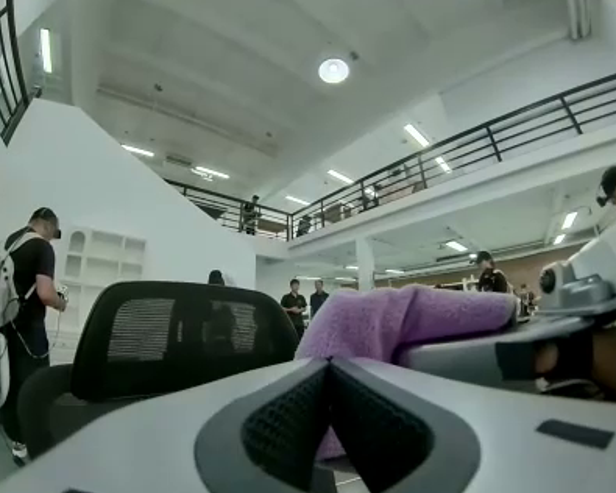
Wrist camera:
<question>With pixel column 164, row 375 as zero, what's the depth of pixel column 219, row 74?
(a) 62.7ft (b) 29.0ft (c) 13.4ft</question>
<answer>(c)</answer>
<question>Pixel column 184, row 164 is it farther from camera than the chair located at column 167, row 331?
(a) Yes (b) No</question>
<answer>(a)</answer>
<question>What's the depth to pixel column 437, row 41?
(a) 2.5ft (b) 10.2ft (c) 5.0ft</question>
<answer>(b)</answer>
